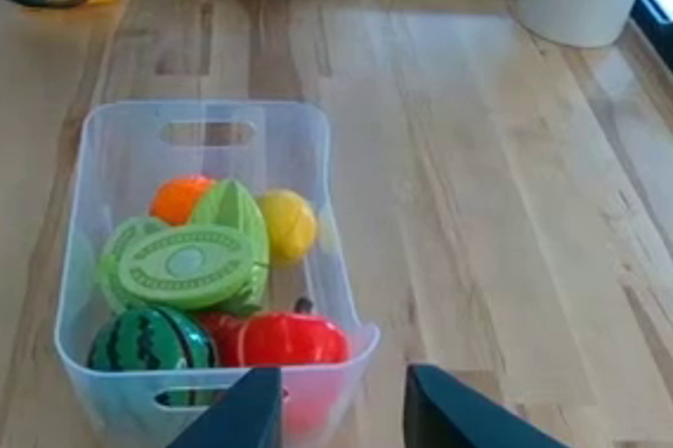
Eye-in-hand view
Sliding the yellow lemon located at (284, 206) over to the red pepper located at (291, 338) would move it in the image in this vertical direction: down.
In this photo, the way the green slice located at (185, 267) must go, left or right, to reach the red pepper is right.
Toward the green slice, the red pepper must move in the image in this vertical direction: up.
